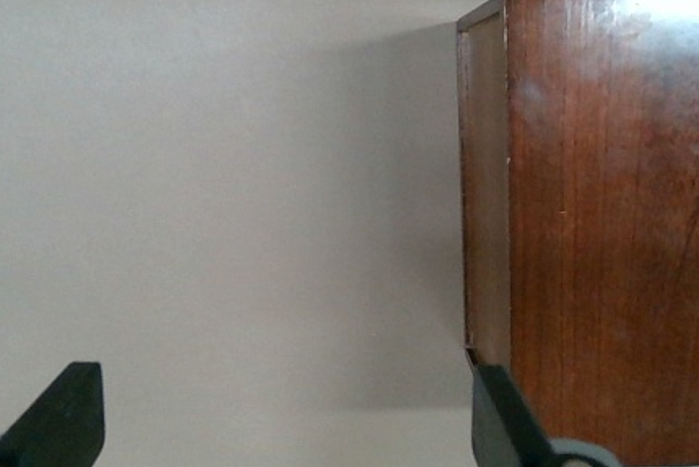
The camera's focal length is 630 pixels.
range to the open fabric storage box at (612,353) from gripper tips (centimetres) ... not in the image
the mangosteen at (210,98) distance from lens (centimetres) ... not in frame
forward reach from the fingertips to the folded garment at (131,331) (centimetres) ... not visible
